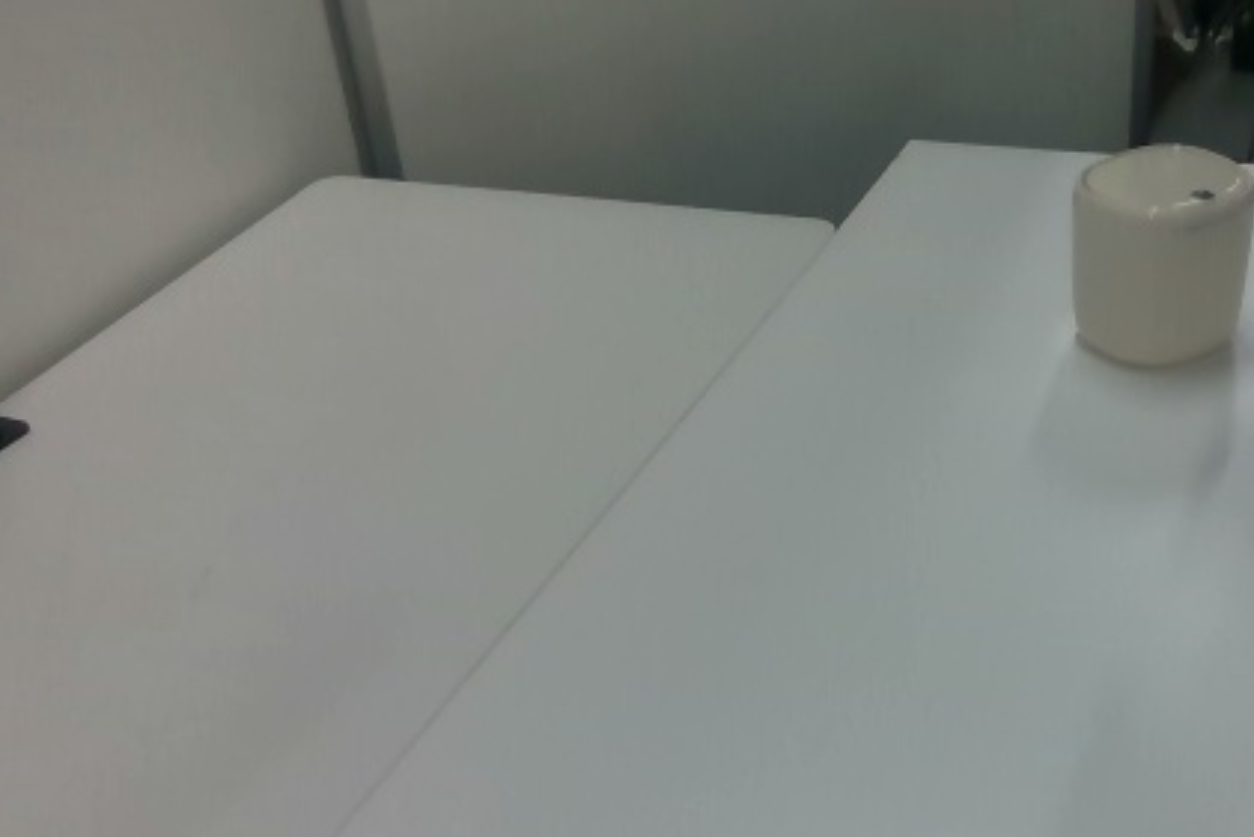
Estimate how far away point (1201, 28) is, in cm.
125.1
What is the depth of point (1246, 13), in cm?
126.6
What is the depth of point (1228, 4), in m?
1.235
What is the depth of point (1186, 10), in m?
1.220
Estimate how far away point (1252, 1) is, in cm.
126.1
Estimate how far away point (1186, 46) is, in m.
1.269
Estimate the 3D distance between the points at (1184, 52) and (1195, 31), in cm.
2.7
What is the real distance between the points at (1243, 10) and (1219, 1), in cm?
4.6
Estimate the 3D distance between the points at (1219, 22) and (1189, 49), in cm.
2.6
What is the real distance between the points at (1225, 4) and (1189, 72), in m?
0.062
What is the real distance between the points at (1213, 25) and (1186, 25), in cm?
3.1
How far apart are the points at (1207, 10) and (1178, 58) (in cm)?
4.7
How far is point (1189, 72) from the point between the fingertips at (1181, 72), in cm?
1.6
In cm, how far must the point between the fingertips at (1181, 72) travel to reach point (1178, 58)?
2.2
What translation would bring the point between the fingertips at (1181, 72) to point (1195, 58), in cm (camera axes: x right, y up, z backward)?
0.5, 0.3, 2.5
